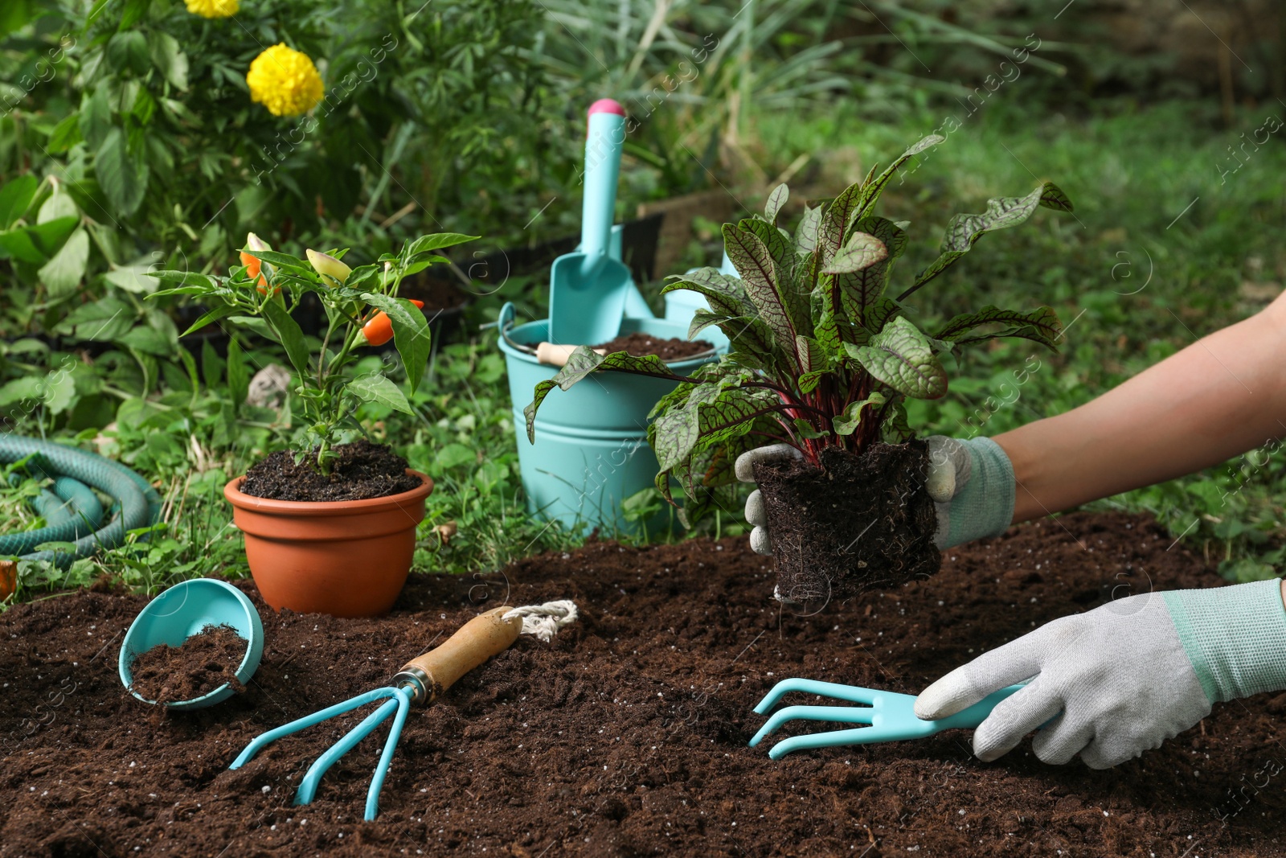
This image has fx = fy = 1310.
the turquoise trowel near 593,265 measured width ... 6cm.
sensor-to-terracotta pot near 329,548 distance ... 81cm.
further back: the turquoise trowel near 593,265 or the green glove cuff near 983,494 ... The turquoise trowel.
